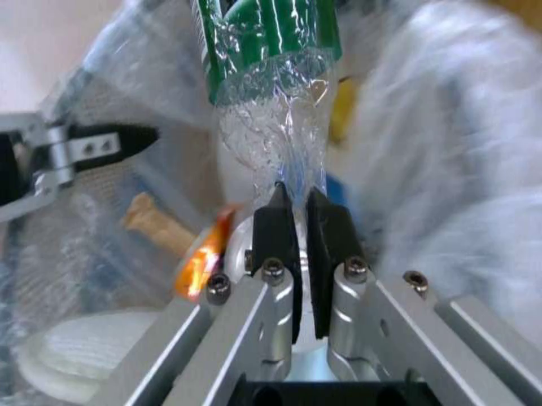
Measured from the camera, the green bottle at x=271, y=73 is 121 millimeters away.
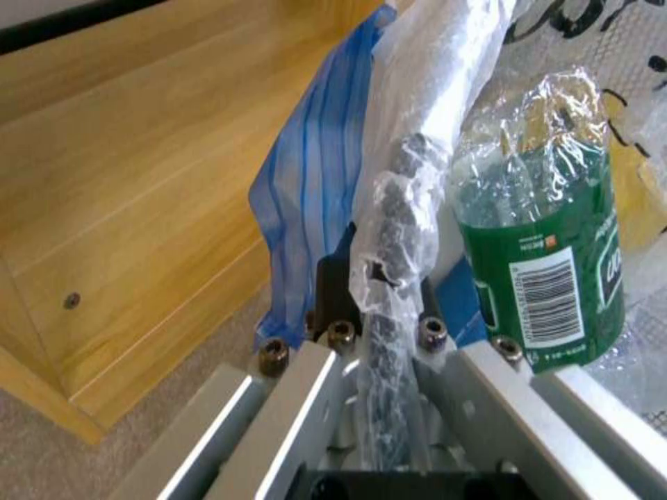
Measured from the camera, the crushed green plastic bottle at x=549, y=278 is 132 millimeters away.
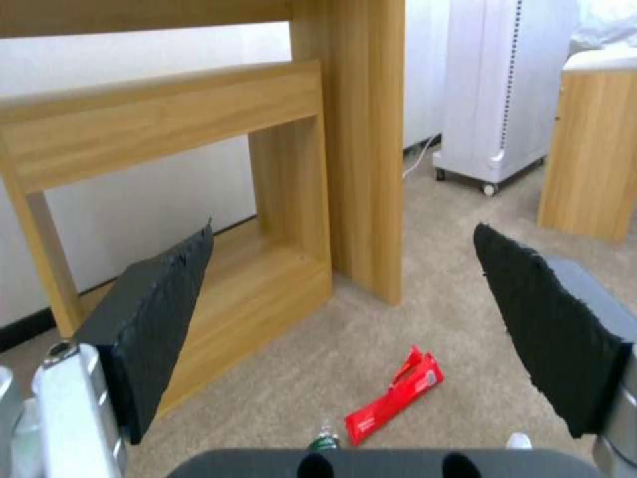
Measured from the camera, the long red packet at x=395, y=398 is 595 millimeters away.
